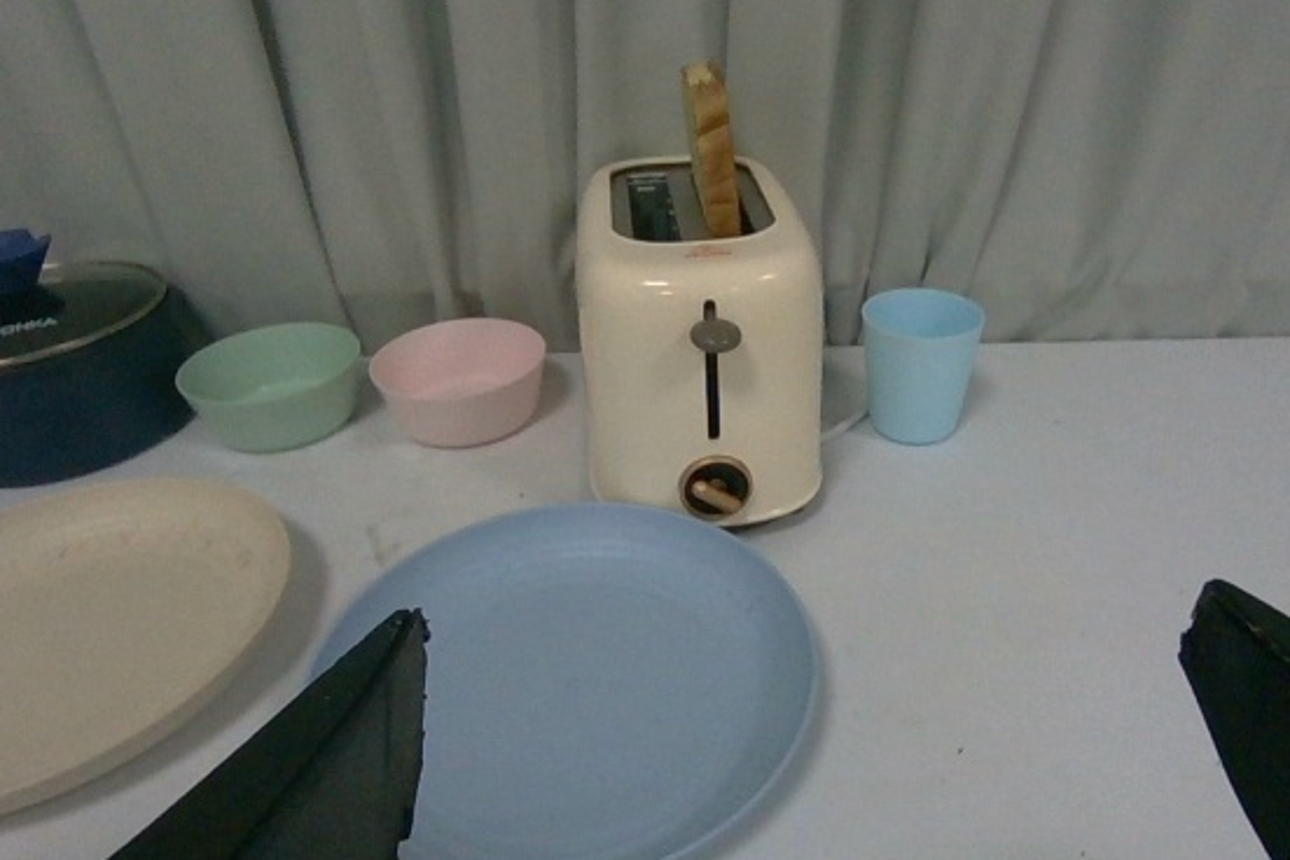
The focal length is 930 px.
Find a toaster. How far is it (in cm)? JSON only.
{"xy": [699, 326], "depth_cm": 45.0}
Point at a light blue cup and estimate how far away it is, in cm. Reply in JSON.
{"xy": [938, 354], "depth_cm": 56.6}
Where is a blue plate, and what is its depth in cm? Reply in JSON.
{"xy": [622, 657], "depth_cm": 44.5}
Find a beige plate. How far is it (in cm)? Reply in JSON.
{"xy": [108, 606], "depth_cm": 48.2}
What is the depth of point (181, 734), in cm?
41.0
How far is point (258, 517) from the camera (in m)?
0.514
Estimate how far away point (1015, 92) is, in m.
0.590
